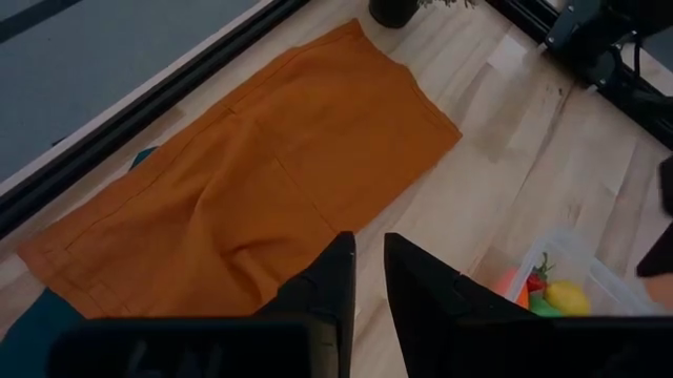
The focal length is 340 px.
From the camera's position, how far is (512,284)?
34.0 cm

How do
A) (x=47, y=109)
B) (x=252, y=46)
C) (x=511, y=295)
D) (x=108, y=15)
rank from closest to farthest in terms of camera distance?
(x=511, y=295)
(x=252, y=46)
(x=47, y=109)
(x=108, y=15)

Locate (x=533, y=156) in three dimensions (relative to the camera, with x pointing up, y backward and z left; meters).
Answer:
(0.051, -0.489, -0.281)

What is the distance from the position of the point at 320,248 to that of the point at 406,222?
0.112 metres

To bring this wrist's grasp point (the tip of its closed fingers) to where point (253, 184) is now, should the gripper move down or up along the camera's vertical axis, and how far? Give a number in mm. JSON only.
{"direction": "up", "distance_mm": 28}

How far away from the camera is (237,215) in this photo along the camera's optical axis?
1.104 feet

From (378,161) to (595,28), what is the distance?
1.382ft

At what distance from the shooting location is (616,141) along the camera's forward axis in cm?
54.9

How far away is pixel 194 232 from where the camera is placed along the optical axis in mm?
307

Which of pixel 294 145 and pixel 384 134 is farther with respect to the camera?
pixel 384 134

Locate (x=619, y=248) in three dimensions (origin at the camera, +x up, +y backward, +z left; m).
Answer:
(-0.079, -0.475, -0.397)

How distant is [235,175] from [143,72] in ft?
3.888

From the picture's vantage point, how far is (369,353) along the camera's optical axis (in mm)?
342

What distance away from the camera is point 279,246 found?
343 mm

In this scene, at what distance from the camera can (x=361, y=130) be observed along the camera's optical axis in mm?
417

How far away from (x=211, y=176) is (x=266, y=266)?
0.348 ft

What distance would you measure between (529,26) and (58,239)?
708 millimetres

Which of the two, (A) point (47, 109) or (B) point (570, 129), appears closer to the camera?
(B) point (570, 129)

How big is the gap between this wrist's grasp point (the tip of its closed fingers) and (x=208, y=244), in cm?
23.6

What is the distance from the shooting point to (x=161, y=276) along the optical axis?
12.07 inches

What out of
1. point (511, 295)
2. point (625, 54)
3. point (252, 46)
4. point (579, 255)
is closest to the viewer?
point (511, 295)

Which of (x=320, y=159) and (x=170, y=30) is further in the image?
(x=170, y=30)

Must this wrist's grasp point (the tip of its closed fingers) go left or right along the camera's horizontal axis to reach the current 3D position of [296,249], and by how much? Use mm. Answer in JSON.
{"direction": "left", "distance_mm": 54}

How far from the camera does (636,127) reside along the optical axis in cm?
57.3

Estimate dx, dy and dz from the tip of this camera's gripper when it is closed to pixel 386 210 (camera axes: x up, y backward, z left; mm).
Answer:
(-2, -289, -46)

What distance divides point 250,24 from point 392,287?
42.1cm

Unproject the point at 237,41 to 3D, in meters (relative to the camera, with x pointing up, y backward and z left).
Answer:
(0.181, -0.405, 0.122)
